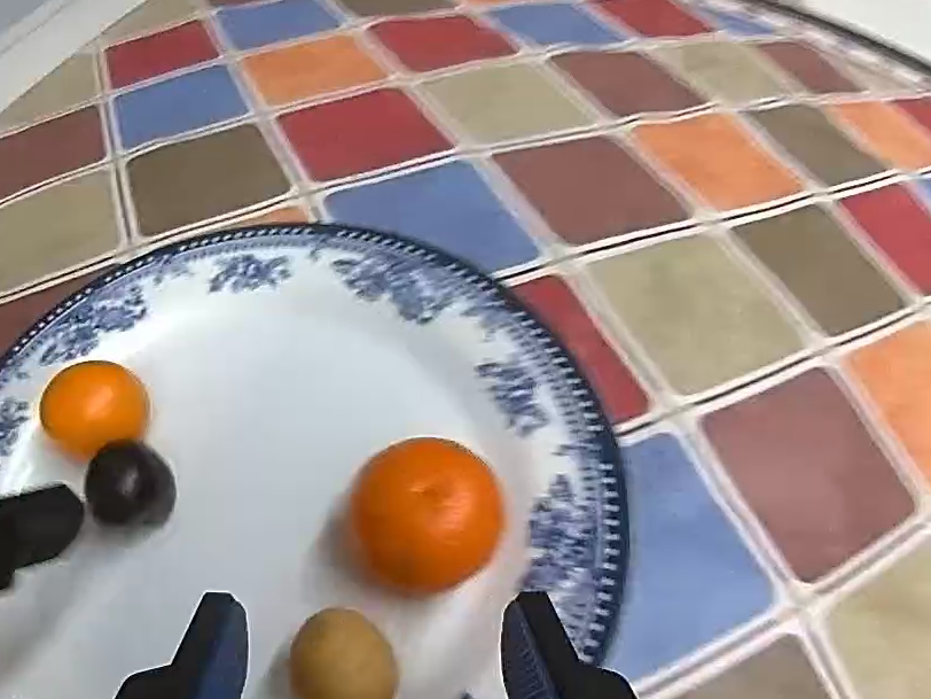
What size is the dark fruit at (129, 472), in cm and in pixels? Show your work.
True span: about 2.3 cm
Opposite edges: (129, 441), (129, 523)
Span in pixels = 523 - 441 = 82 px
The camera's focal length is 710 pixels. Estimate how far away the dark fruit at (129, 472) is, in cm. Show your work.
Depth = focal length * true span / span in pixels = 710 * 2.3 / 82 = 19.9 cm
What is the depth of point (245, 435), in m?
0.215
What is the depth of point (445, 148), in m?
0.295
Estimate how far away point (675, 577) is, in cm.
18.5
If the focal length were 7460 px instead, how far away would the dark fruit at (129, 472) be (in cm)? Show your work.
Depth = focal length * true span / span in pixels = 7460 * 2.3 / 82 = 209.2 cm
